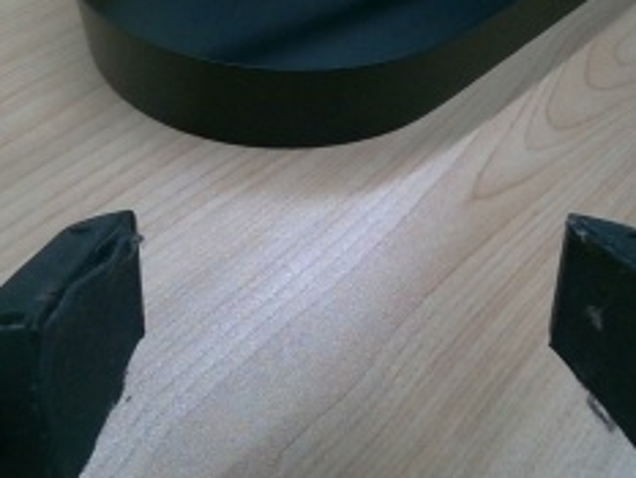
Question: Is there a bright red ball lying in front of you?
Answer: No

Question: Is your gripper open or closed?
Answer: Open

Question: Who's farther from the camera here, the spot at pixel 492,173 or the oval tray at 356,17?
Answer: The oval tray at 356,17.

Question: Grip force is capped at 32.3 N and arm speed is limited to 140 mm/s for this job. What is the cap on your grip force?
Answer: 32.3 N

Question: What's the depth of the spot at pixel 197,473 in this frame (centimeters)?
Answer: About 12.5 cm.

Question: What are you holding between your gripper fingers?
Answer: Nothing

